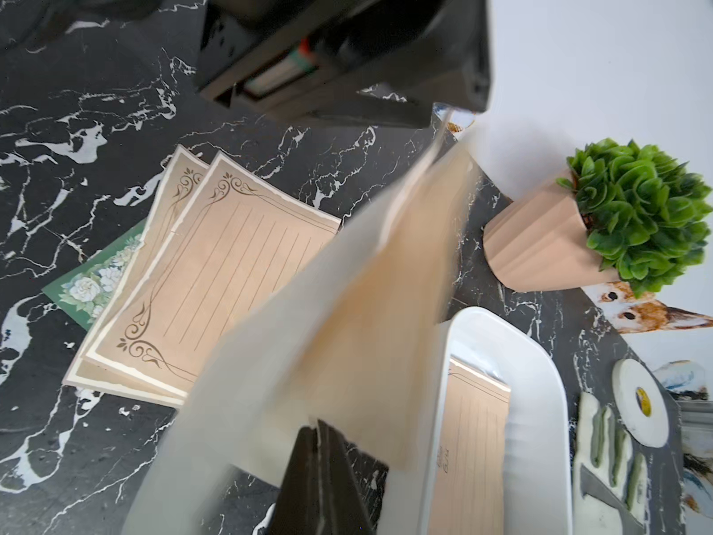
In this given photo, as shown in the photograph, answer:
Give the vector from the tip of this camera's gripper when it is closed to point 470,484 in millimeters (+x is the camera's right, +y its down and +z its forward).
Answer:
(120, 146, 212)

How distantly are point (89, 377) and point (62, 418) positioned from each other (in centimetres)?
2.6

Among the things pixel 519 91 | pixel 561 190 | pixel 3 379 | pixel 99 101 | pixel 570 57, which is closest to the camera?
pixel 3 379

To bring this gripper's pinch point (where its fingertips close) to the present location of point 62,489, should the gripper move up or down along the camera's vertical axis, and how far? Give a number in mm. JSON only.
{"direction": "down", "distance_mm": 74}

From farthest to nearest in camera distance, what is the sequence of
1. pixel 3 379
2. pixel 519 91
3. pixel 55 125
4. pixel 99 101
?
1. pixel 519 91
2. pixel 99 101
3. pixel 55 125
4. pixel 3 379

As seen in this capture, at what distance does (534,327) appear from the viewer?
1.522 ft

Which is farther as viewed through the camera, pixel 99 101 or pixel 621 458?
pixel 621 458

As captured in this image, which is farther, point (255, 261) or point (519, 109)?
point (519, 109)

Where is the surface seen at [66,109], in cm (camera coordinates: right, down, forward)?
(-23.4, -11.9, 21.5)

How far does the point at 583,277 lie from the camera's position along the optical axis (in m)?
0.37

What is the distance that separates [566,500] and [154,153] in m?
0.48

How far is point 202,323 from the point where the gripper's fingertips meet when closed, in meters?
0.17

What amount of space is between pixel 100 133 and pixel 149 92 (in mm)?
61

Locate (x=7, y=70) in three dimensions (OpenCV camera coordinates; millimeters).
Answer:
(-269, -142, 200)

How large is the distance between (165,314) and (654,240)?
0.44 meters

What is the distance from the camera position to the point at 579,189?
34.6cm

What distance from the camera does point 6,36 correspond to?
20.6cm

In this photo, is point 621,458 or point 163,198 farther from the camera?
point 621,458

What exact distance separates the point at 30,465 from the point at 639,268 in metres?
0.51

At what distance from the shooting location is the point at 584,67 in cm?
40.9

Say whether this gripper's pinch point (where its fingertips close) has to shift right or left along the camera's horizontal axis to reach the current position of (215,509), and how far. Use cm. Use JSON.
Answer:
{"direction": "left", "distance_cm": 8.8}

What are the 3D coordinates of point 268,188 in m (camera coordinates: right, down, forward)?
(-0.088, -0.071, 0.285)

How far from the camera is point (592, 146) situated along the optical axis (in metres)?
0.35

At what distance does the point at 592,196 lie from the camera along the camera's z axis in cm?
33.0

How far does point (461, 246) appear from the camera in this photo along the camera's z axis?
43.2 centimetres

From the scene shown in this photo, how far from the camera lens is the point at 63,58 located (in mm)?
224

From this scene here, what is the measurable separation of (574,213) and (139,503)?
45.1 cm
